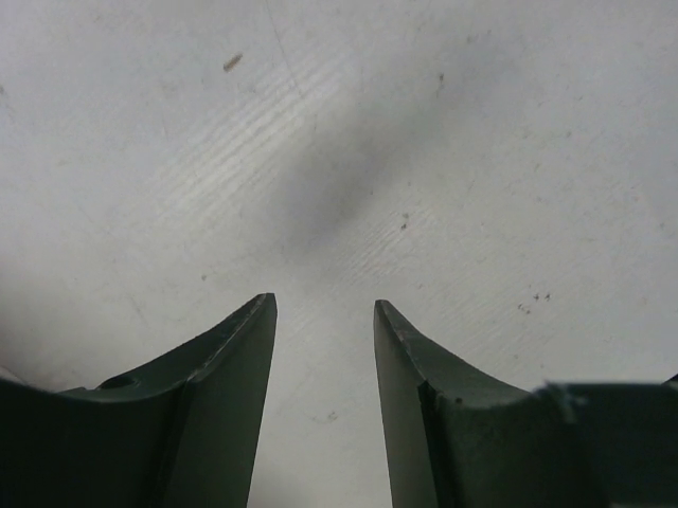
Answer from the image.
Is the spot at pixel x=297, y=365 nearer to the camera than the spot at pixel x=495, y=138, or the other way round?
spot at pixel x=495, y=138

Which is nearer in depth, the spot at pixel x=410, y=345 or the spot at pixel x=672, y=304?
spot at pixel x=410, y=345

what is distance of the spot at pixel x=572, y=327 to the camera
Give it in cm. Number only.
27.9

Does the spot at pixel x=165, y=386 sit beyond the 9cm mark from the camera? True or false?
False

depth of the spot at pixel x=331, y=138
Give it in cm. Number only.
23.5

